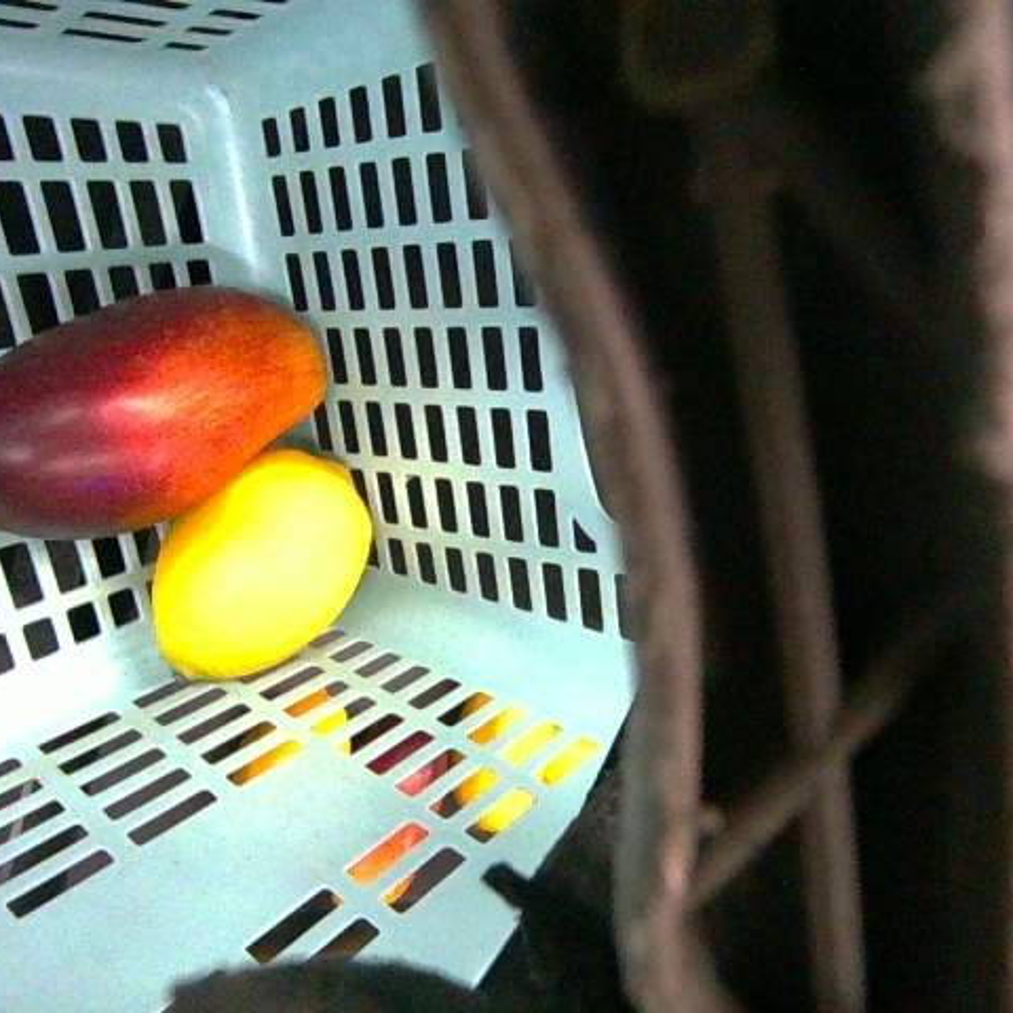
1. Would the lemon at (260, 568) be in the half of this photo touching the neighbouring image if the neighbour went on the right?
no
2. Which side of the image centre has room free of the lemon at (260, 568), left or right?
right
